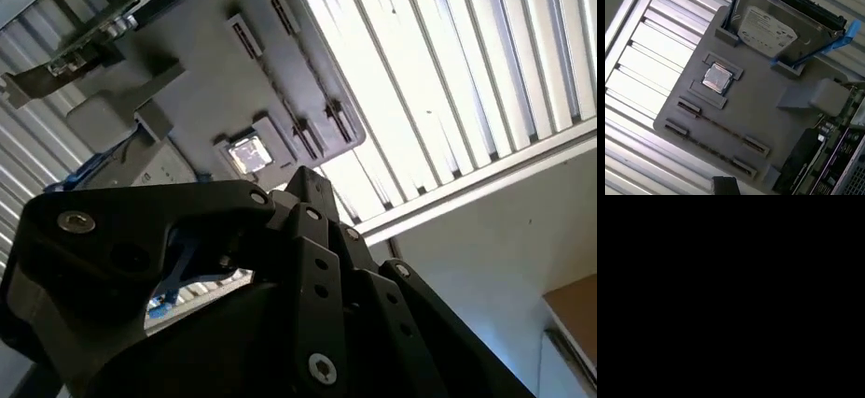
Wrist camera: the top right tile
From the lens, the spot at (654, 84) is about 366 mm away.
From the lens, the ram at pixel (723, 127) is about 363 mm away.
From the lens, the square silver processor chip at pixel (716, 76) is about 357 mm away.
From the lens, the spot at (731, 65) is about 363 mm away.
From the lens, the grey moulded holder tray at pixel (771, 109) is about 377 mm away.
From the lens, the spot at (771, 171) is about 367 mm away.
